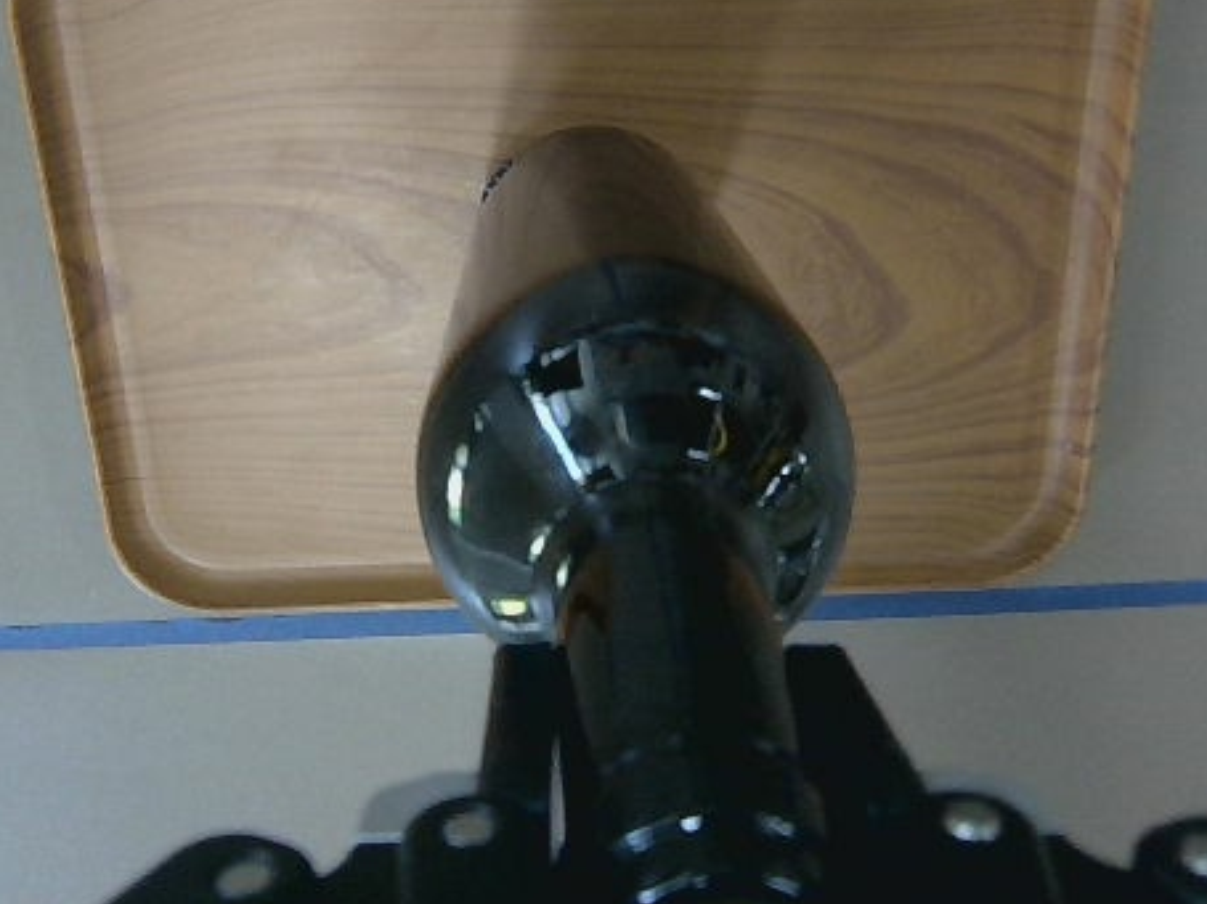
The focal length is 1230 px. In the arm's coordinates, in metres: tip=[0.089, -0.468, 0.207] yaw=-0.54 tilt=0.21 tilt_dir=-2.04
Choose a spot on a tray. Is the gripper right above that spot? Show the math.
Tray: at (285, 80)
Where the gripper would land: (610, 243)
Error right in the image ≈ -0.091 m
Error up in the image ≈ 0.052 m
Image right, in the arm's axes = (cos(yaw), sin(yaw)) = (cos(-0.54), sin(-0.54)) = (0.858, -0.514)
Image up, in the arm's axes = (-sin(yaw), cos(yaw)) = (0.514, 0.858)
Move = error right × image right + error up × image up = -0.091 × (0.858, -0.514) + 0.052 × (0.514, 0.858) = (-0.051, 0.091) m
Goal = tip + move = (0.089, -0.468) + (-0.051, 0.091) = (0.038, -0.377) m
Distance to move = √((-0.051)² + 0.091²) = 0.104 m
Lined up (within 0.02 m)? 0.104 ≥ 0.02, so no
